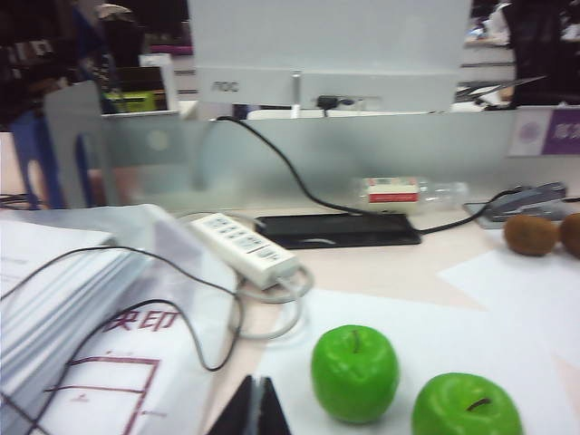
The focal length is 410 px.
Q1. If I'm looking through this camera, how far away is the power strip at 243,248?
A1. Approximately 55.4cm.

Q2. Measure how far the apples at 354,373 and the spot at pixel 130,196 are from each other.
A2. Approximately 55.7cm.

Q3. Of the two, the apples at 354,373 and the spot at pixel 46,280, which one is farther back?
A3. The spot at pixel 46,280.

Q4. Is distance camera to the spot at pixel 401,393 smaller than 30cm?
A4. Nope.

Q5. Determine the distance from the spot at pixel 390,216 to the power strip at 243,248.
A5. Approximately 27.6cm.

